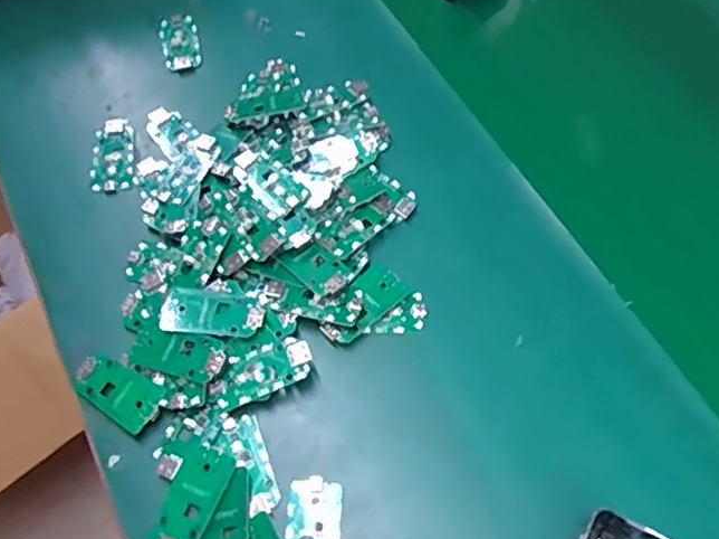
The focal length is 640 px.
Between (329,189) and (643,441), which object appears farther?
(329,189)

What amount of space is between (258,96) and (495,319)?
0.260 metres

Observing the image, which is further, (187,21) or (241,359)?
(187,21)

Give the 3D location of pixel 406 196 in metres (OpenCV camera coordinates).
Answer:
(0.035, -0.054, 0.473)

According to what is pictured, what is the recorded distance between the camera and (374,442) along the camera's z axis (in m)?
0.391

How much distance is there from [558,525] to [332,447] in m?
0.142

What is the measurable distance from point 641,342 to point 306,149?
0.893ft

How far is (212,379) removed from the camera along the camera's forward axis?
39.4cm

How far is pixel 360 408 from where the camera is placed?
403mm

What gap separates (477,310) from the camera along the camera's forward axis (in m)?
0.431

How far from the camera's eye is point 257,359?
0.403 meters

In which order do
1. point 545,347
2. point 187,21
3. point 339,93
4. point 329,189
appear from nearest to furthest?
point 545,347 < point 329,189 < point 339,93 < point 187,21

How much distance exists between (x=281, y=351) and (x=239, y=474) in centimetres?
7.9

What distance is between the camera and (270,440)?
1.295ft

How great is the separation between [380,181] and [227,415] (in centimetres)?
20.1

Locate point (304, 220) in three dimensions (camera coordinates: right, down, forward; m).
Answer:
(-0.038, -0.033, 0.444)

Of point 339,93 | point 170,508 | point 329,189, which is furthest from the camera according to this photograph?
point 339,93

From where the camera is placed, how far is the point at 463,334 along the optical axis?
1.389 ft

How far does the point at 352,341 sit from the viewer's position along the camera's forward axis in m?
0.419

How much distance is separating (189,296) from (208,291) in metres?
0.013

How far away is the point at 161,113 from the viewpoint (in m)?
0.521

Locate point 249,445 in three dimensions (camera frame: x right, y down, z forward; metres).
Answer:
(-0.068, 0.108, 0.389)
